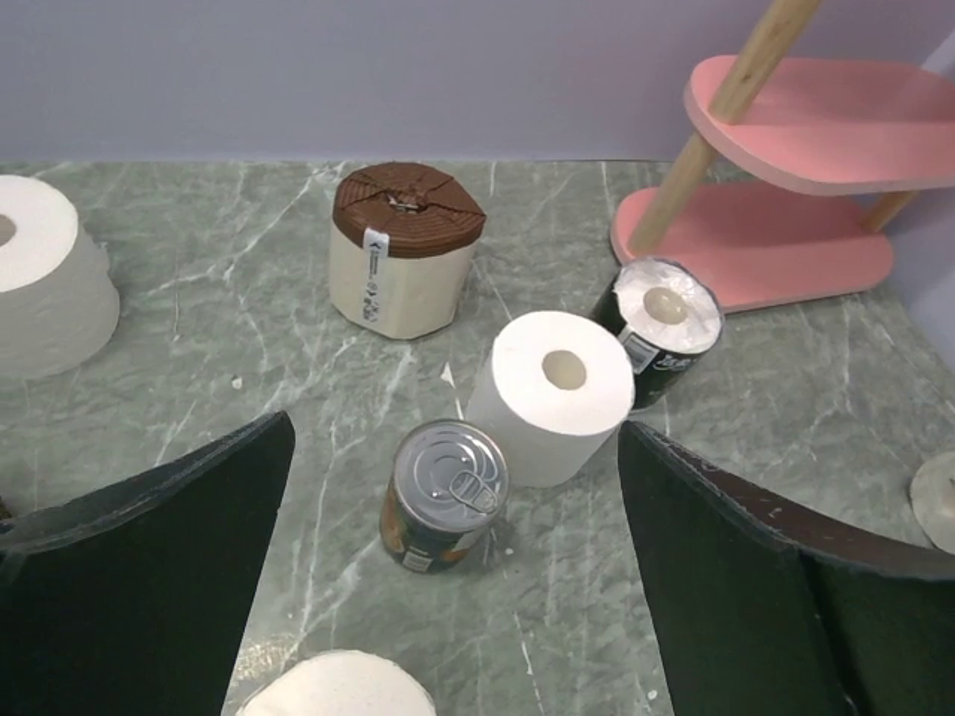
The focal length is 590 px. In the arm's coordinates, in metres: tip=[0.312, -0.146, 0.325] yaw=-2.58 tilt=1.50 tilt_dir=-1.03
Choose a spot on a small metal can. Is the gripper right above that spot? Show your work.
Small metal can: pixel (449, 484)
Going straight down, the gripper lands at: (362, 643)
Error right in the picture ≈ 0.037 m
Error up in the picture ≈ 0.075 m
Picture right, in the arm's axes = (cos(yaw), sin(yaw)) = (cos(-2.58), sin(-2.58)) = (-0.846, -0.533)
Picture up, in the arm's axes = (-sin(yaw), cos(yaw)) = (0.533, -0.846)
Move = error right · picture right + error up · picture up = 0.037 · (-0.846, -0.533) + 0.075 · (0.533, -0.846) = (0.009, -0.083) m
Goal = tip + move = (0.312, -0.146) + (0.009, -0.083) = (0.321, -0.229) m
Length of the move = √(0.009² + (-0.083)²) = 0.083 m
Lined up (within 0.02 m)? 0.083 ≥ 0.02, so no
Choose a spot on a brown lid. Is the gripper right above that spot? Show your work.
Brown lid: pixel (412, 202)
Going straight down, the gripper lands at: (362, 643)
Error right in the picture ≈ -0.005 m, after correcting for the viewing angle (in raw pixels, the point is right of the landing spot)
Error up in the picture ≈ 0.306 m
Picture right, in the arm's axes = (cos(yaw), sin(yaw)) = (cos(-2.58), sin(-2.58)) = (-0.846, -0.533)
Picture up, in the arm's axes = (-sin(yaw), cos(yaw)) = (0.533, -0.846)
Move = error right · picture right + error up · picture up = -0.005 · (-0.846, -0.533) + 0.306 · (0.533, -0.846) = (0.167, -0.256) m
Goal = tip + move = (0.312, -0.146) + (0.167, -0.256) = (0.479, -0.402) m
Length of the move = √(0.167² + (-0.256)²) = 0.306 m
Lined up (within 0.02 m)? 0.306 ≥ 0.02, so no
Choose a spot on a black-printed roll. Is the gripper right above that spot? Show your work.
Black-printed roll: pixel (664, 316)
Going straight down, the gripper lands at: (362, 643)
Error right in the picture ≈ 0.210 m
Error up in the picture ≈ 0.238 m
Picture right, in the arm's axes = (cos(yaw), sin(yaw)) = (cos(-2.58), sin(-2.58)) = (-0.846, -0.533)
Picture up, in the arm's axes = (-sin(yaw), cos(yaw)) = (0.533, -0.846)
Move = error right · picture right + error up · picture up = 0.210 · (-0.846, -0.533) + 0.238 · (0.533, -0.846) = (-0.051, -0.313) m
Goal = tip + move = (0.312, -0.146) + (-0.051, -0.313) = (0.261, -0.459) m
Length of the move = √((-0.051)² + (-0.313)²) = 0.317 m
Lined up (within 0.02 m)? 0.317 ≥ 0.02, so no
